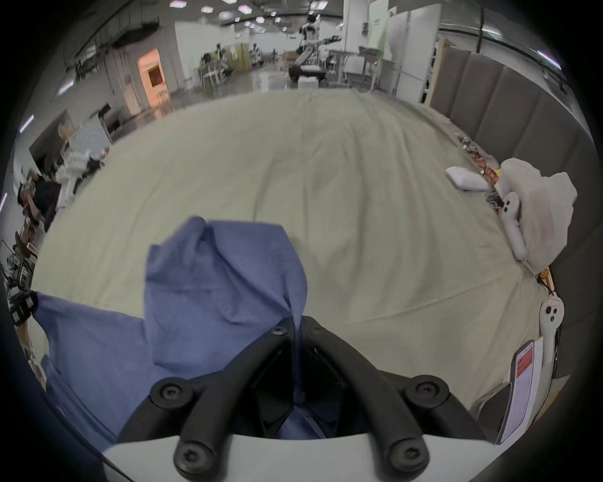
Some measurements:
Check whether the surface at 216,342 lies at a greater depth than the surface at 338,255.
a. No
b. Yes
a
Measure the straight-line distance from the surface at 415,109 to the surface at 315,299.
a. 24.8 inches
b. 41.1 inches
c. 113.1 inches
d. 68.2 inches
a
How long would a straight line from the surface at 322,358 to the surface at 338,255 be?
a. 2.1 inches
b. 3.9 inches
b
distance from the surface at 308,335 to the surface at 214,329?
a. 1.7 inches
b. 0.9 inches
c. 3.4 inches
c
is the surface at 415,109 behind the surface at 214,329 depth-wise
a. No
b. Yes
b
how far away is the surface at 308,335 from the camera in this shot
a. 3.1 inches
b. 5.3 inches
a
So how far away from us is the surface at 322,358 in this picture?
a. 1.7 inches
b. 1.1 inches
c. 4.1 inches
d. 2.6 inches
d
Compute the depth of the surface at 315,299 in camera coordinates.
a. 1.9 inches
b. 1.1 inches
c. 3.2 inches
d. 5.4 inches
d
